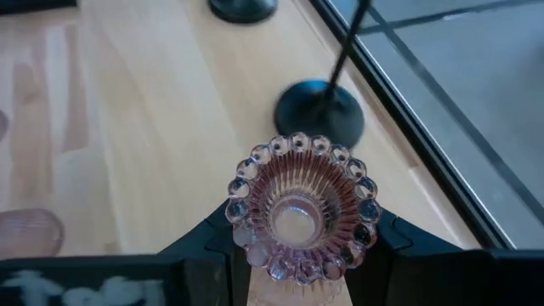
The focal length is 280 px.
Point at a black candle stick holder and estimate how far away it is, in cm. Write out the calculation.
Position in the image: (253, 15)
Opposite edges: (212, 11), (274, 11)
Size in pixels = 274 - 212 = 62 px
True size ≈ 5.8 cm
Distance = focal length * true size / size in pixels = 280 * 5.8 / 62 = 26.2 cm
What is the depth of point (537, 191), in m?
1.348
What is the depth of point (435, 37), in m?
1.850
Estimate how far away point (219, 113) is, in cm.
21.1
